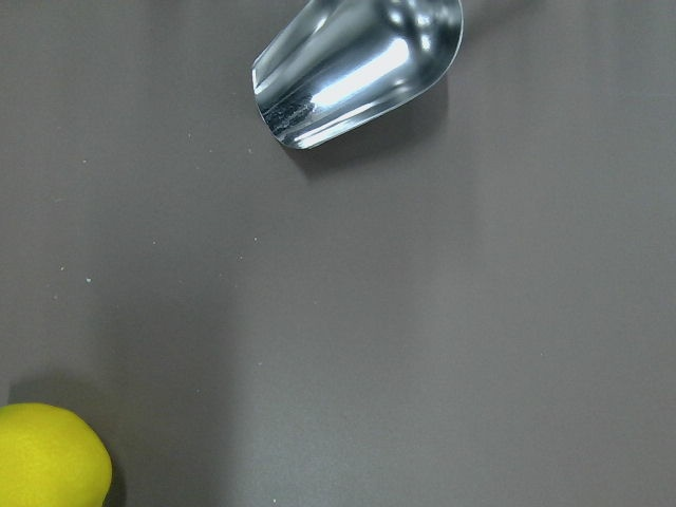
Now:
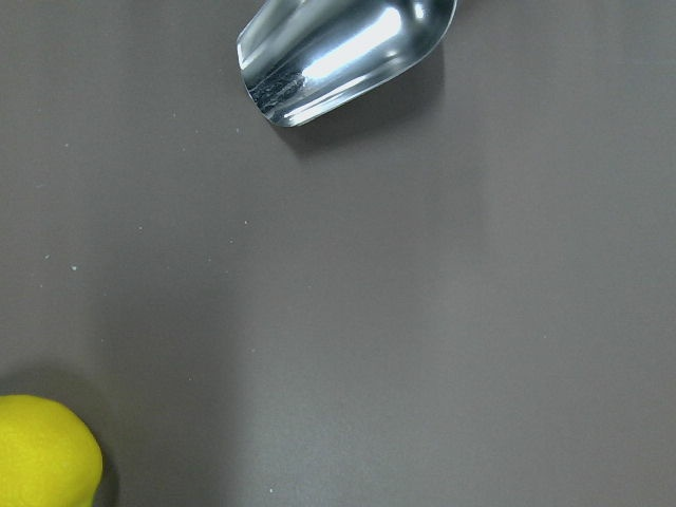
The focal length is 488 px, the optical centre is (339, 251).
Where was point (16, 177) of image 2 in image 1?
[34, 191]
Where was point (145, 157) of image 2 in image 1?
[159, 175]
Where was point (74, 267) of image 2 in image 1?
[88, 279]
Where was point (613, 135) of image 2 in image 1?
[607, 163]
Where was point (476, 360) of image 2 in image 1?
[475, 376]
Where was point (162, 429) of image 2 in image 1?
[169, 438]
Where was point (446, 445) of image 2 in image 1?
[444, 458]
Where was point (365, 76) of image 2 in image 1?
[373, 103]
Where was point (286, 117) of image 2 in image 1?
[296, 141]
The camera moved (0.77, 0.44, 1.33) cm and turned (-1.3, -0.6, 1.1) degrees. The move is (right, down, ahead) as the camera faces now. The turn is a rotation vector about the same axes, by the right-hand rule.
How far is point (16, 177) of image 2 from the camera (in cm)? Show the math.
Same point in image 1: (34, 191)
Lens distortion: small
Corrected for the turn = (34, 191) rotated by (1.3, 0.6, -1.1) degrees = (39, 186)
Disparity in x = 39 - 16 = 23 px
Pixels from centre = 39 - 339 = -300 px
Depth = (focal length * move right - pixels from centre * move ahead) / disparity = (488 * 0.77 - (-300) * 1.33) / 23 = (375.76 - (-399)) / 23 = 774.76 / 23 = 33.7 cm
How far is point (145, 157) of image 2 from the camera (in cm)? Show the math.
Same point in image 1: (159, 175)
Lens distortion: small
Corrected for the turn = (159, 175) rotated by (1.3, 0.6, -1.1) degrees = (163, 167)
Disparity in x = 163 - 145 = 18 px
Pixels from centre = 163 - 339 = -176 px
Depth = (focal length * move right - pixels from centre * move ahead) / disparity = (488 * 0.77 - (-176) * 1.33) / 18 = (375.76 - (-234.08)) / 18 = 609.84 / 18 = 33.9 cm
